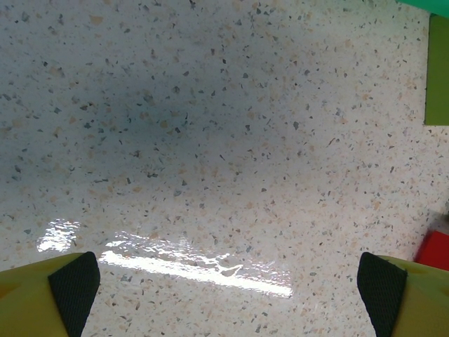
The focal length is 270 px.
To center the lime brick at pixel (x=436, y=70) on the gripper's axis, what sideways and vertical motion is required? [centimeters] Move the gripper 12.2 centimetres to the right and 5.2 centimetres up.
